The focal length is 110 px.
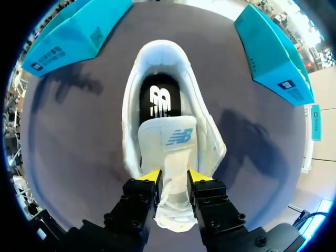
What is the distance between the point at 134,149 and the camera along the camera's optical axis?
0.106 m

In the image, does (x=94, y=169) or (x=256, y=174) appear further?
(x=256, y=174)

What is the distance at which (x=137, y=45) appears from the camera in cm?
18.7

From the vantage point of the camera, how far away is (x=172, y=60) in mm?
93

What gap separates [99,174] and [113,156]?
0.188 ft

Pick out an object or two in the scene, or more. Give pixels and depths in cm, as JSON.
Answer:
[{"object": "black insole", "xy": [158, 97], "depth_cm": 14.9}]

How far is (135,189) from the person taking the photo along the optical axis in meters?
0.069

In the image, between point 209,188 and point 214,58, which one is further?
point 214,58

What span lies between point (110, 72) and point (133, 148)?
179mm

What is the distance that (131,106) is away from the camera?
0.107m

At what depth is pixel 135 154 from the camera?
0.350ft

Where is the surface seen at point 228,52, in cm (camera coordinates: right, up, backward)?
(14.3, 20.9, -22.2)

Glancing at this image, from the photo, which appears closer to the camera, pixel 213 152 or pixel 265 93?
pixel 213 152

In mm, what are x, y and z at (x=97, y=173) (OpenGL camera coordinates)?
(-157, -88, -169)

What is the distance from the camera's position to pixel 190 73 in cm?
10.6

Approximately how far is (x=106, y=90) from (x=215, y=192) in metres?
0.232

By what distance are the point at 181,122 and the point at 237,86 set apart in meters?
0.204

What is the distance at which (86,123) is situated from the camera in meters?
0.169
